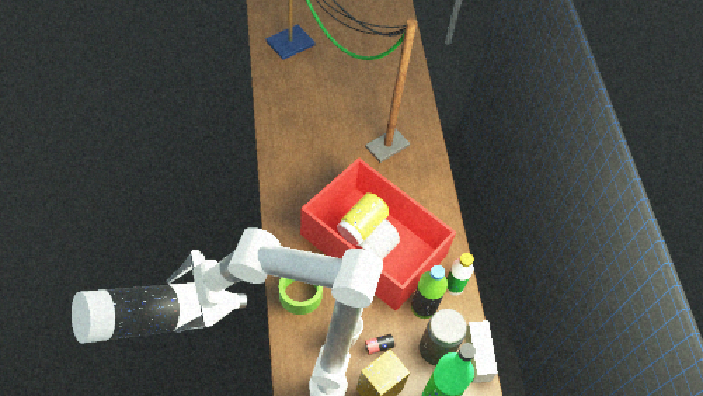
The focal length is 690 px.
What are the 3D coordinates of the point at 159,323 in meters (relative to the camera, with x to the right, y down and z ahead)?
(-0.341, 0.227, 1.281)

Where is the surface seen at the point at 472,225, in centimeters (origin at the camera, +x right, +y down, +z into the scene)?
(47.9, 10.8, 268.3)

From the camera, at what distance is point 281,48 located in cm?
198.8

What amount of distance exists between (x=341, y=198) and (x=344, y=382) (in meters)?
0.479

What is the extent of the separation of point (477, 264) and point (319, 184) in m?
1.035

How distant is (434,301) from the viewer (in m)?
1.504

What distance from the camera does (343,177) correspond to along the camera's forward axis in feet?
5.423

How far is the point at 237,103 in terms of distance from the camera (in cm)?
291.7

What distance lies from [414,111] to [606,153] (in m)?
0.544

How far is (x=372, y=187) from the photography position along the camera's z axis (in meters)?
1.706

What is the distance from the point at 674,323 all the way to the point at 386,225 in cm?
68.2

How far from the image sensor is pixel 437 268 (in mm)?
1452

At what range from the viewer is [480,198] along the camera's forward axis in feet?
8.920

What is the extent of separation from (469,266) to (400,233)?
24.2 centimetres

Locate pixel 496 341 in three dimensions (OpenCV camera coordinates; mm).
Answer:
(523, 521, 2422)

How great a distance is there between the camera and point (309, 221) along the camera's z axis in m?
1.600

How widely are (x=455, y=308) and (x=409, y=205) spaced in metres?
0.269

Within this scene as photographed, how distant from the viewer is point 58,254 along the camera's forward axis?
2.497 meters
